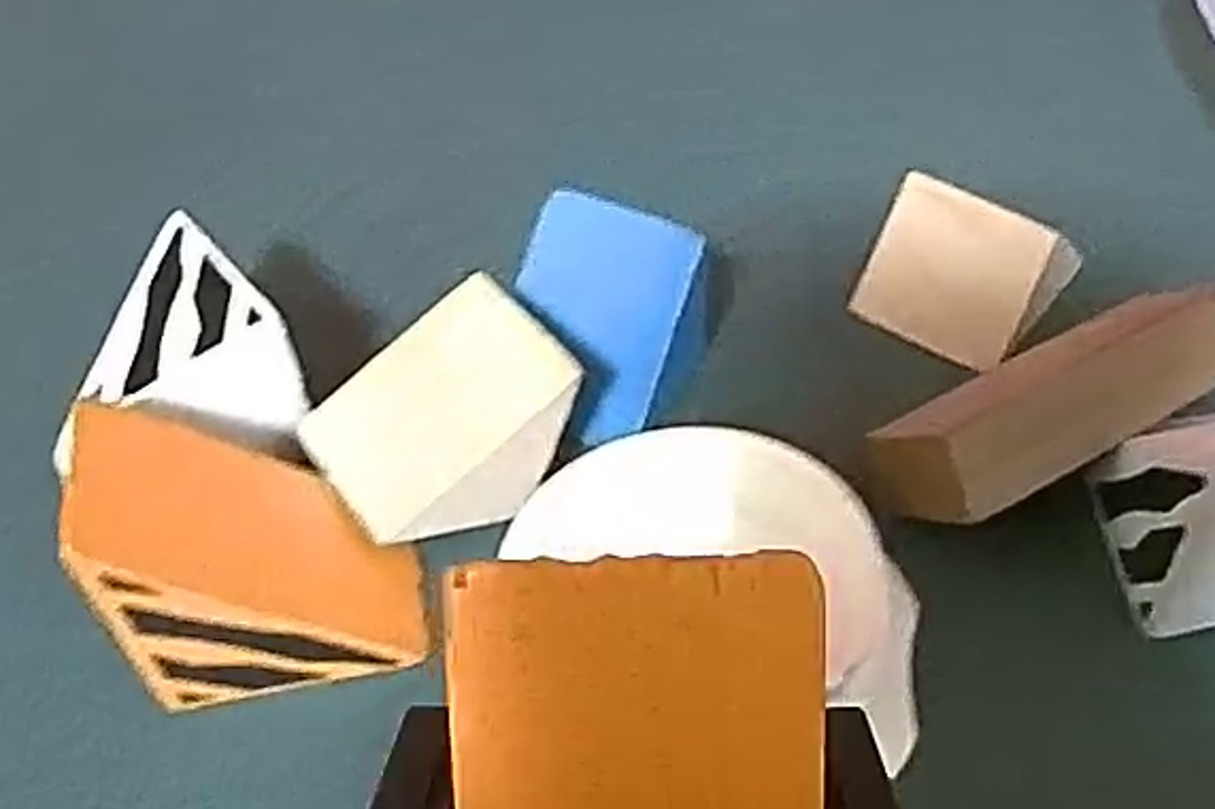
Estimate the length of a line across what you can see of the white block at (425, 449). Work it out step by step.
Actual size: about 4.0 cm
Edge pixels: (354, 510), (554, 341)
Size in the image = sqrt((554 - 354)^2 + (510 - 341)^2) = 262 px
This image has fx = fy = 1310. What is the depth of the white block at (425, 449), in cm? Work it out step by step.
Distance from the camera = focal length * actual size / size in the image = 1310 * 4.0 / 262 = 20.0 cm
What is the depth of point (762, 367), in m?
0.226
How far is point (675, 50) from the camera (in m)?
0.301
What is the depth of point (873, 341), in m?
0.229
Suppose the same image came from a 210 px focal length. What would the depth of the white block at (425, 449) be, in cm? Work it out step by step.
Distance from the camera = focal length * actual size / size in the image = 210 * 4.0 / 262 = 3.2 cm
